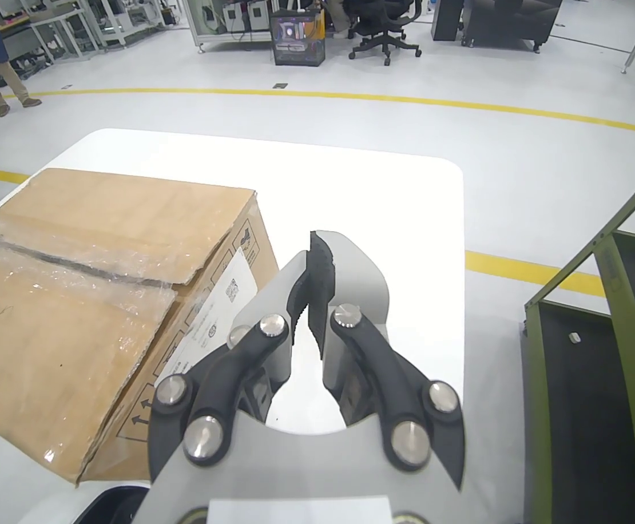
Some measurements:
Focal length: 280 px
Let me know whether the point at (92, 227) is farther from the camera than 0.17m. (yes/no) Yes.
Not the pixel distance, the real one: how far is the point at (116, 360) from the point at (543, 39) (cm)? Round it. Straight line: 390cm.
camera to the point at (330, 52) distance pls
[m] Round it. Estimated at 2.70m.
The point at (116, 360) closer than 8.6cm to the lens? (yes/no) No.
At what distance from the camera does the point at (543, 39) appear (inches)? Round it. Depth: 94in.
